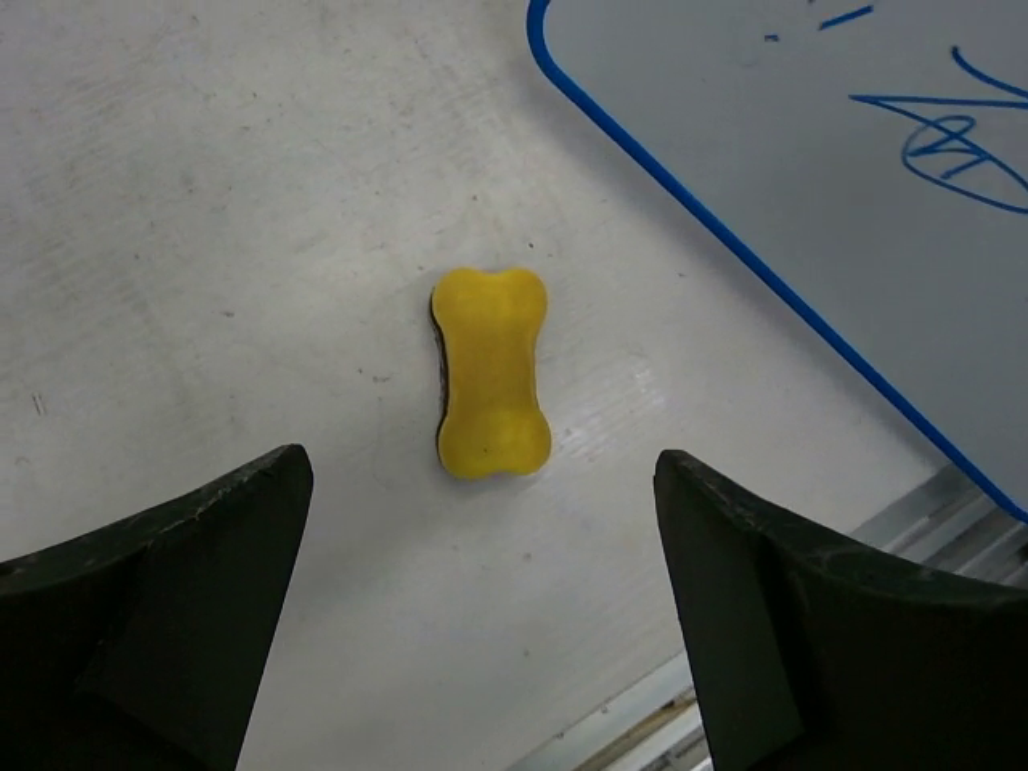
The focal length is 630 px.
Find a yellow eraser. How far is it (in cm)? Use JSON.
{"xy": [487, 314], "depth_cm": 21.5}
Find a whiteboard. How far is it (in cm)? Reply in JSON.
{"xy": [844, 137], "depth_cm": 26.2}
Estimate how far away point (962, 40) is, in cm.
27.2
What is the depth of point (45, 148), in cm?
20.4
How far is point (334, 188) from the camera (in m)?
0.223
